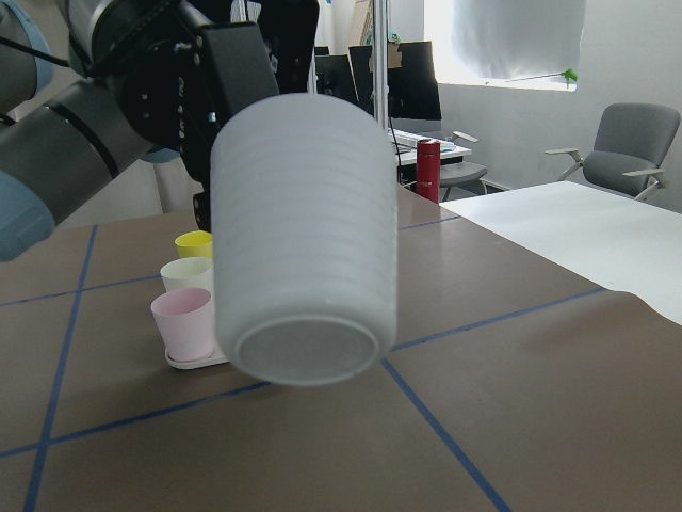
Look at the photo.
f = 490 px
- Of the office chair located at (629, 144) and the surface at (37, 316), which sits deeper in the scene?
- The office chair located at (629, 144).
- which is nearer, the surface at (384, 118) or the surface at (271, 184)
- The surface at (271, 184).
- How far into the scene is the surface at (632, 443), counting from the camera?
- Approximately 49.0 cm.
- I need to know if the surface at (101, 275) is closer than 170 cm to the camera.
- Yes.
- How do the surface at (61, 262) and the surface at (157, 461) compare, which is closer to the camera?
- The surface at (157, 461).
